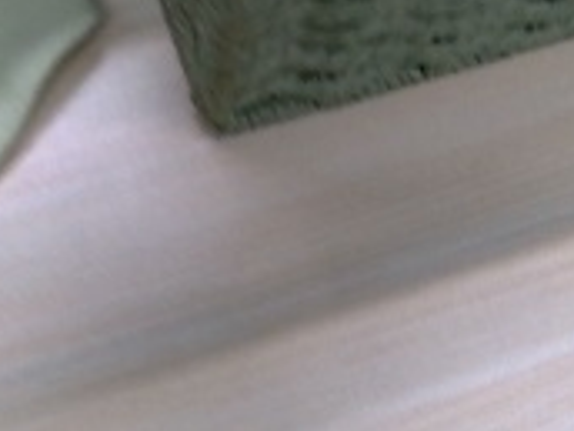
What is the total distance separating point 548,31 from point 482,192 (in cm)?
4.6

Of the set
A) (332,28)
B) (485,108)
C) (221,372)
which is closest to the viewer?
(332,28)

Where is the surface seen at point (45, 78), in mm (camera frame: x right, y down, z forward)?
(-65, -36, 187)

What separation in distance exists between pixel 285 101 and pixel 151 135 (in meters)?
0.036

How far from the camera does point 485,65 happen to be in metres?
0.207

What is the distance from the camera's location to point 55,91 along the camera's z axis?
188 millimetres

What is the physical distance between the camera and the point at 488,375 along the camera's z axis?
184 mm

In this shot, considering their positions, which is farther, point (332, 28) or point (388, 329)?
point (388, 329)

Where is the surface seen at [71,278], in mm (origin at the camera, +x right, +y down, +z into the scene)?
(-54, 16, 175)

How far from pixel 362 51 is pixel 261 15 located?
0.128 feet

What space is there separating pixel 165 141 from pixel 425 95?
2.82 inches

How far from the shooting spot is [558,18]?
0.195 meters

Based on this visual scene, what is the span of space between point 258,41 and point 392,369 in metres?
0.086

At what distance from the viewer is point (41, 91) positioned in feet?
0.616

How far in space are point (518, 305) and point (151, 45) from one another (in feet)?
0.385

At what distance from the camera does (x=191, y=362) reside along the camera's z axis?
0.174 m

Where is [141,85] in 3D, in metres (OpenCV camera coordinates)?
(-0.039, -0.035, 0.192)

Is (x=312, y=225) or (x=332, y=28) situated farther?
(x=312, y=225)

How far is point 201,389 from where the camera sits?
6.81 inches

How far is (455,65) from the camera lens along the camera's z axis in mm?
200

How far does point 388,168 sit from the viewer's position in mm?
195

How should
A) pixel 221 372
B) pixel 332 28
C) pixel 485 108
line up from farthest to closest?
pixel 485 108 > pixel 221 372 > pixel 332 28
